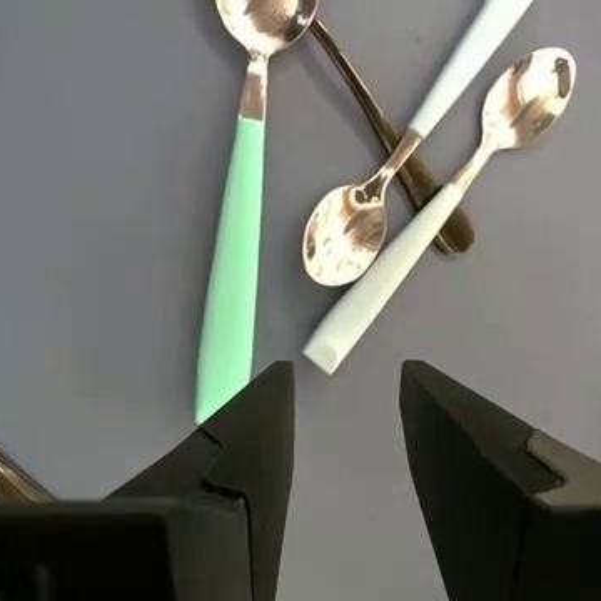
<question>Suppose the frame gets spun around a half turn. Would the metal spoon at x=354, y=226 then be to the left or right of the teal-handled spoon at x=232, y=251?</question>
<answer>Left.</answer>
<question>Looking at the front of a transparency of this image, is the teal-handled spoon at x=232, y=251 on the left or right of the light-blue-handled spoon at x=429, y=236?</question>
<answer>Left.</answer>
